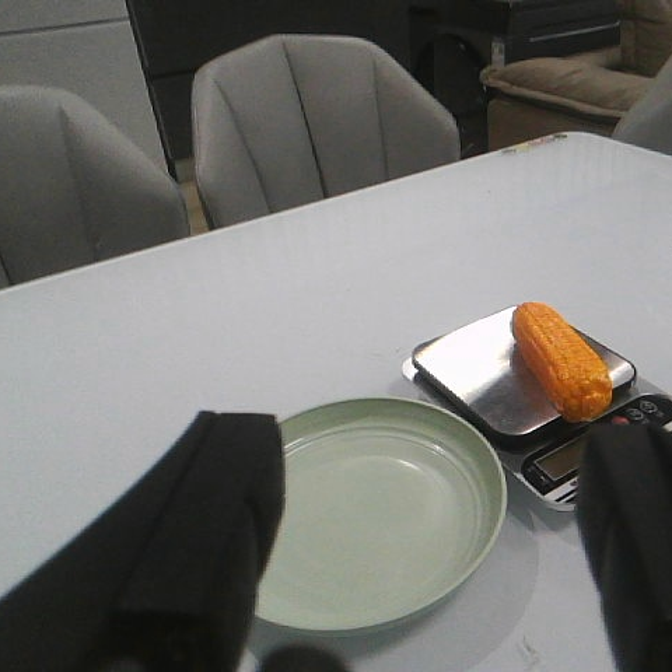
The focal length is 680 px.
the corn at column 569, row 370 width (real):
4.3 cm
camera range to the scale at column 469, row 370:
53.6 cm
